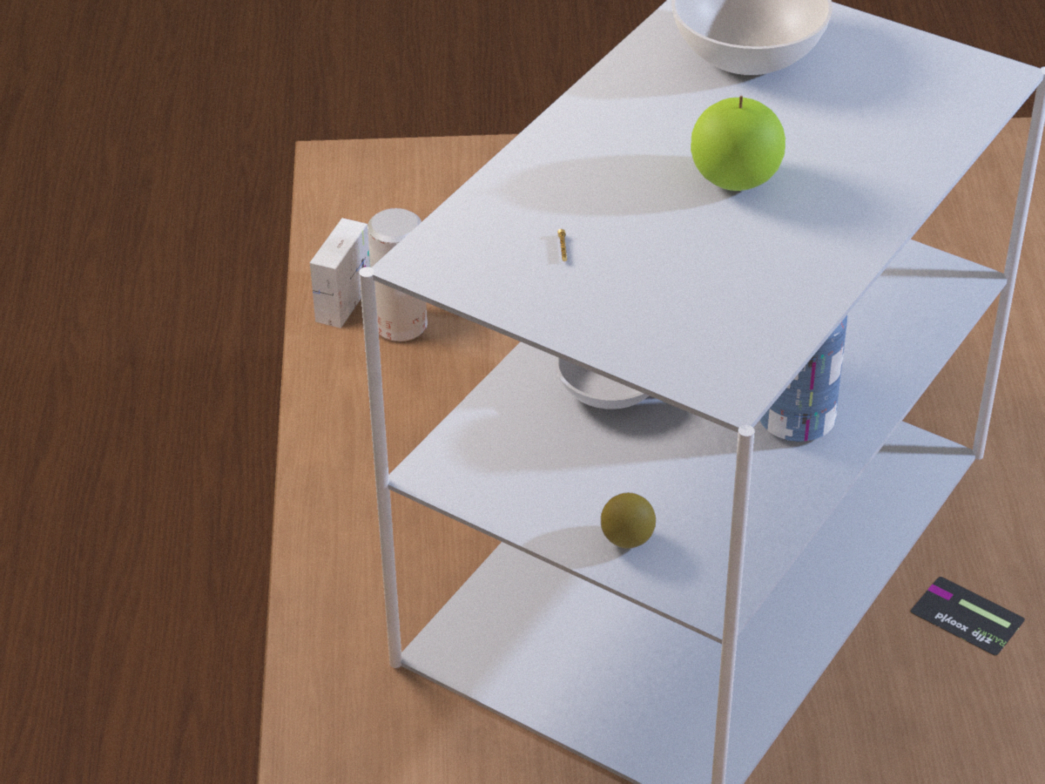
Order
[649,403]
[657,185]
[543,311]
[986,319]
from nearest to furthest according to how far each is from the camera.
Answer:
[543,311]
[657,185]
[649,403]
[986,319]

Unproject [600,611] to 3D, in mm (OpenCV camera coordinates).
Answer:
(68, 192, 1917)

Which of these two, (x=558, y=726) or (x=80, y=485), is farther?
(x=80, y=485)

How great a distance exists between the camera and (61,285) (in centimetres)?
340.3

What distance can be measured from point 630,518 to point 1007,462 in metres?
0.556

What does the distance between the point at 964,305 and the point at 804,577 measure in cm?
28.0

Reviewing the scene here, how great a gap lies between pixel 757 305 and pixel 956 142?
26.0cm

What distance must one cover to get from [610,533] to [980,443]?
0.537 meters

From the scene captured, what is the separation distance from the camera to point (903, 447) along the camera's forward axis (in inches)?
81.38

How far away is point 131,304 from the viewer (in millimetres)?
3367

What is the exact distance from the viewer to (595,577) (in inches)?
65.17

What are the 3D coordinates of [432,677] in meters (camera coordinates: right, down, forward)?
(-0.077, 0.244, 1.863)

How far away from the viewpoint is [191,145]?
12.062 ft

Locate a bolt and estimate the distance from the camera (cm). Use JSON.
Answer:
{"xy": [562, 245], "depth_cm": 160.3}

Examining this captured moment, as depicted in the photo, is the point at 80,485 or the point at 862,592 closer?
the point at 862,592

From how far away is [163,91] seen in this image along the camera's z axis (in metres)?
3.794

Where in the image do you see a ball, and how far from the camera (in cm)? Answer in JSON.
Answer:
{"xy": [628, 520], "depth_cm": 164.8}

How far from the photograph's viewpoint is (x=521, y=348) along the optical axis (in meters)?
1.852

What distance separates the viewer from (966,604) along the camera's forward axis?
192.4 cm
